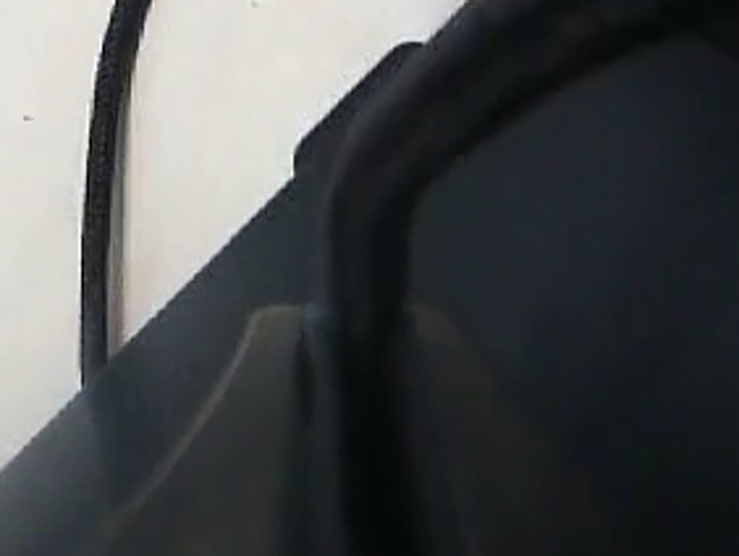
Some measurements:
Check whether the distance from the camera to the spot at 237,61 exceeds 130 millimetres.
Yes.
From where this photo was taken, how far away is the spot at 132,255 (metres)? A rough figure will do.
Roughly 0.29 metres.
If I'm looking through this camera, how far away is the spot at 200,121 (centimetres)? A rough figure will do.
Roughly 29 centimetres.
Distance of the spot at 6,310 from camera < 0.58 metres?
Yes.
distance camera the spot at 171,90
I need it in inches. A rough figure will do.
Roughly 12 inches.
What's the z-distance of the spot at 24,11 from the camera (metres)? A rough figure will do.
Roughly 0.33 metres.
